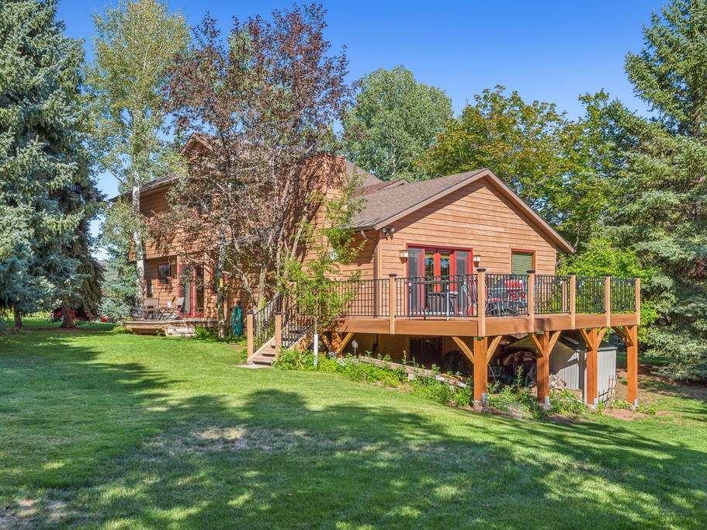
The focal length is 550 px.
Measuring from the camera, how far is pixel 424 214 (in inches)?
670

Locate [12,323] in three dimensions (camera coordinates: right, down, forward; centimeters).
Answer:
(-1398, 239, 2230)

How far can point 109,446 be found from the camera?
651 cm

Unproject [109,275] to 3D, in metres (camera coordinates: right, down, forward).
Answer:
(-15.93, 0.66, 35.50)

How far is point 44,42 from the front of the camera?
18033mm

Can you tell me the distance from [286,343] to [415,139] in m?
35.3

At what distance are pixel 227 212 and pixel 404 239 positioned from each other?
19.7 feet

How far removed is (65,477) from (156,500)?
3.60ft

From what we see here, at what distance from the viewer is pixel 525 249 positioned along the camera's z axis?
19.8 metres

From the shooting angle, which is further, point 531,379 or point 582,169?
point 582,169

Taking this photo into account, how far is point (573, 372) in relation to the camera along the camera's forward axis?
604 inches

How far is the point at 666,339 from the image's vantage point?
19.8 meters

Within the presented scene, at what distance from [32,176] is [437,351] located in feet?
44.7

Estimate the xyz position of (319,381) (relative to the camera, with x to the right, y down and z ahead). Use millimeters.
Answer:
(-781, 2658, 12499)

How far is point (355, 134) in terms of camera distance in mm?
17955

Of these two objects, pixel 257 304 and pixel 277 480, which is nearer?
pixel 277 480

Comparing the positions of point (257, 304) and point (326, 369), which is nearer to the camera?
point (326, 369)

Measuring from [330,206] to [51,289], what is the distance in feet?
27.9

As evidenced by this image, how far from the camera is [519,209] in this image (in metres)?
19.7

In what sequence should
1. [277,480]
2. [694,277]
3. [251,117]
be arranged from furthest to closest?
1. [694,277]
2. [251,117]
3. [277,480]

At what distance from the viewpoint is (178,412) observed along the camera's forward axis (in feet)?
27.8

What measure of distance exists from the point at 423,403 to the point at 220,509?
659cm

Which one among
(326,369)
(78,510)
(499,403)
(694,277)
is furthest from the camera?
(694,277)
